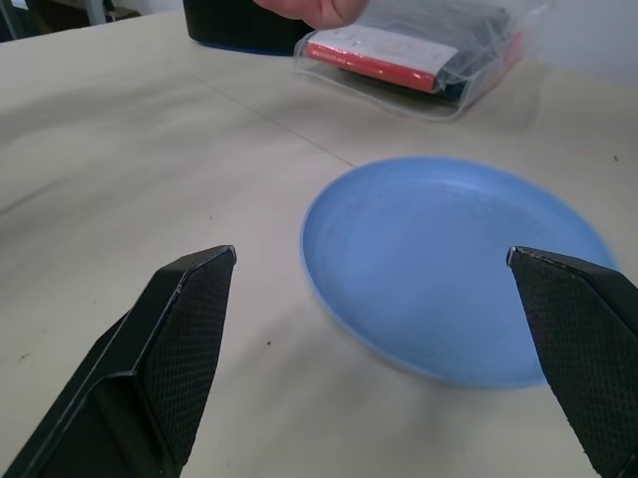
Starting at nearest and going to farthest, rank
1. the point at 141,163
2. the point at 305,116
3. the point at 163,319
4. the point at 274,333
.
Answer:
the point at 163,319 < the point at 274,333 < the point at 141,163 < the point at 305,116

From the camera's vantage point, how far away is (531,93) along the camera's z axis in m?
0.493

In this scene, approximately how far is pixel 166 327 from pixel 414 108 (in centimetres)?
43.6

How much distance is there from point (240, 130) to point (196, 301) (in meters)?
0.355

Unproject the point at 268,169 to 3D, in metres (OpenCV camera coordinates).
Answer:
(-0.040, -0.061, 0.348)

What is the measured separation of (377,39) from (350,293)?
0.331 metres

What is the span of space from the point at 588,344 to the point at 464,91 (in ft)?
1.208

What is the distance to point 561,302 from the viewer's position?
80 millimetres

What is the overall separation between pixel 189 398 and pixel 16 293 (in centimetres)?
23.3

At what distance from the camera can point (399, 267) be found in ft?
0.833

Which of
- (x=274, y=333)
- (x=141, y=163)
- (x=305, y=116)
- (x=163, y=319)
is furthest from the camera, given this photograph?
(x=305, y=116)

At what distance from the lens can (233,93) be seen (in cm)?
47.9

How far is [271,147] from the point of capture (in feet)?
1.251

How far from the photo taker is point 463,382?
0.189 metres

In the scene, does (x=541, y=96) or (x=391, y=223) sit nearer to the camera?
(x=391, y=223)

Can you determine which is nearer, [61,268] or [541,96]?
[61,268]

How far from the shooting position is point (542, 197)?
0.942ft

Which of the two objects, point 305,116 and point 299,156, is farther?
point 305,116

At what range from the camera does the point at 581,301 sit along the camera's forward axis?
74mm

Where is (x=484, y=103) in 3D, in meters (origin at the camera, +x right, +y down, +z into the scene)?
(0.207, -0.164, 0.473)

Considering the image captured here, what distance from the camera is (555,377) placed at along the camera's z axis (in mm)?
82

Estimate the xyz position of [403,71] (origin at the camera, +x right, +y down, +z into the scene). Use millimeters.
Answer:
(90, -169, 395)

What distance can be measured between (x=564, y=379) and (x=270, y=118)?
401 millimetres
